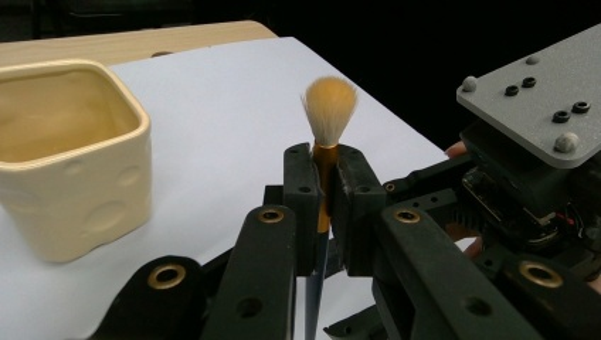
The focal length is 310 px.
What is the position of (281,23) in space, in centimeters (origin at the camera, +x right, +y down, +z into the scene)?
(-8.4, -64.2, 134.1)

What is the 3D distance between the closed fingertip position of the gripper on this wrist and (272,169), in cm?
23.8

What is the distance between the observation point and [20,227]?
17.6 centimetres

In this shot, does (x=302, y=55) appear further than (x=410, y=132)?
Yes

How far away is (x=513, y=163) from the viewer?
11.4 cm

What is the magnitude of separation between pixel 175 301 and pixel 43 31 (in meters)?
1.509

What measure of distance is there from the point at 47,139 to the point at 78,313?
12.6 centimetres

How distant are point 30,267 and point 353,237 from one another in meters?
0.243

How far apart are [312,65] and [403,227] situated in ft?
1.650

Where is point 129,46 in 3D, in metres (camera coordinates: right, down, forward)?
(-0.246, -0.179, 0.439)

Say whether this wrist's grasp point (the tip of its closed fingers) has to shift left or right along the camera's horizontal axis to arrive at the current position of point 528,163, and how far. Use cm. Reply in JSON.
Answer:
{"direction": "right", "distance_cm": 7.3}

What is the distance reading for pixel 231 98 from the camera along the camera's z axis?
40.3 centimetres

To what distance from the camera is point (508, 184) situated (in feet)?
0.417

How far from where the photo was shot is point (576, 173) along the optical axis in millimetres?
106

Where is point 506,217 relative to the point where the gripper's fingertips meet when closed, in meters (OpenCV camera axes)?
(0.083, 0.019, 0.026)

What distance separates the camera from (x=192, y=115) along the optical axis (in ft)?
1.175

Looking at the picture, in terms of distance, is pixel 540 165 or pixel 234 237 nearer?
pixel 540 165

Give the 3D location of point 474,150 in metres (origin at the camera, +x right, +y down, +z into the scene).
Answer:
(0.077, -0.009, 0.136)

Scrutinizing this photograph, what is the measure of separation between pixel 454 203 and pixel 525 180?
56 mm

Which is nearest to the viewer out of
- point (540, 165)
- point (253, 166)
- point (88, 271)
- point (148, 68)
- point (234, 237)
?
point (540, 165)

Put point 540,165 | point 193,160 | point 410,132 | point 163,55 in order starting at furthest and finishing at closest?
point 410,132, point 163,55, point 193,160, point 540,165

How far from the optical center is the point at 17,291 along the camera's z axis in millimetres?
201

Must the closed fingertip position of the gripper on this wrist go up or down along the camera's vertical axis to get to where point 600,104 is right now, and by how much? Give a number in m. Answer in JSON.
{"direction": "up", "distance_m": 0.024}

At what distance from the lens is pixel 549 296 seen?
5.3 centimetres

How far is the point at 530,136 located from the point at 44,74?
0.847 feet

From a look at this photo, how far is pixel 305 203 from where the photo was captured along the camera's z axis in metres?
0.082

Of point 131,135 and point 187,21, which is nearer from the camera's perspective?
point 131,135
